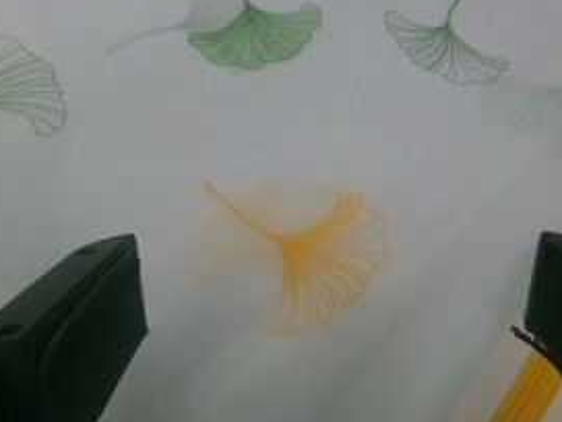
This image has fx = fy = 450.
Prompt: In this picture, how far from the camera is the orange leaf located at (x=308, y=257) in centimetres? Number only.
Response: 14.8

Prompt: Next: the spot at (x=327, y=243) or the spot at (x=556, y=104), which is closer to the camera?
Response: spot at (x=327, y=243)

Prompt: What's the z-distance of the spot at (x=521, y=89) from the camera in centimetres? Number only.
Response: 19.5

